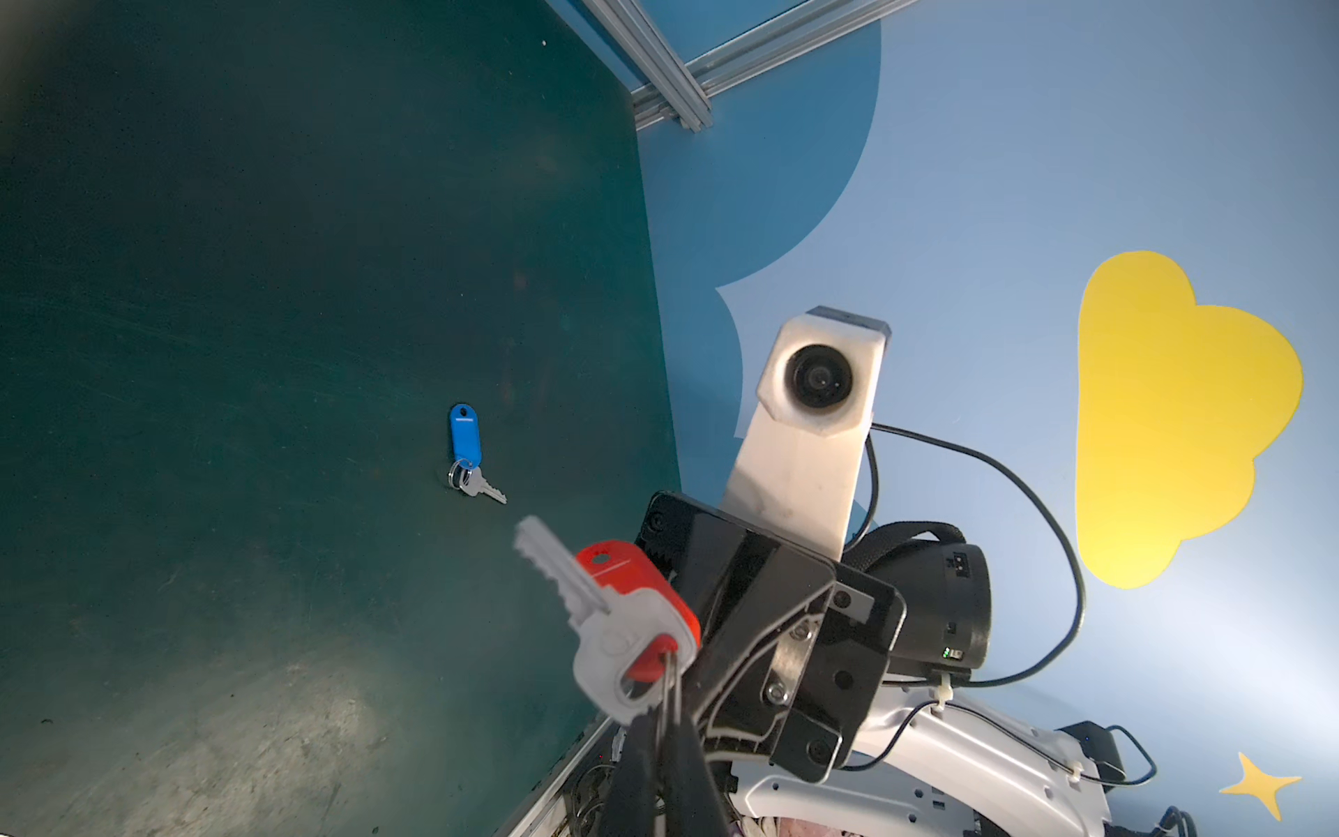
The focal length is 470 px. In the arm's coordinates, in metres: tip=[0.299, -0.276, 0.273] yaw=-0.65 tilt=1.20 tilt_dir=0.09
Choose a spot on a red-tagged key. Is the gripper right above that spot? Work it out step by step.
Red-tagged key: at (612, 637)
Going straight down, the gripper lands at: (145, 650)
Offset right in the image ~ 0.005 m
Offset up in the image ~ 0.016 m
Image right, in the arm's axes = (cos(yaw), sin(yaw)) = (cos(-0.65), sin(-0.65)) = (0.796, -0.605)
Image up, in the arm's axes = (-sin(yaw), cos(yaw)) = (0.605, 0.796)
Move = offset right * image right + offset up * image up = 0.005 * (0.796, -0.605) + 0.016 * (0.605, 0.796) = (0.014, 0.010) m
New position = tip + move = (0.299, -0.276) + (0.014, 0.010) = (0.313, -0.266) m
Length of the move = sqrt(0.014**2 + 0.010**2) = 0.017 m
Lined up (within 0.02 m)? 0.017 < 0.02, so yes
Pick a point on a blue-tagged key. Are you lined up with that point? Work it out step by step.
Blue-tagged key: at (468, 452)
Going straight down, the gripper lands at: (145, 650)
Offset right in the image ~ 0.156 m
Offset up in the image ~ 0.115 m
Image right, in the arm's axes = (cos(yaw), sin(yaw)) = (cos(-0.65), sin(-0.65)) = (0.796, -0.605)
Image up, in the arm's axes = (-sin(yaw), cos(yaw)) = (0.605, 0.796)
Move = offset right * image right + offset up * image up = 0.156 * (0.796, -0.605) + 0.115 * (0.605, 0.796) = (0.194, -0.003) m
New position = tip + move = (0.299, -0.276) + (0.194, -0.003) = (0.493, -0.279) m
Length of the move = sqrt(0.194**2 + (-0.003)**2) = 0.194 m
Lined up (within 0.02 m)? 0.194 >= 0.02, so no
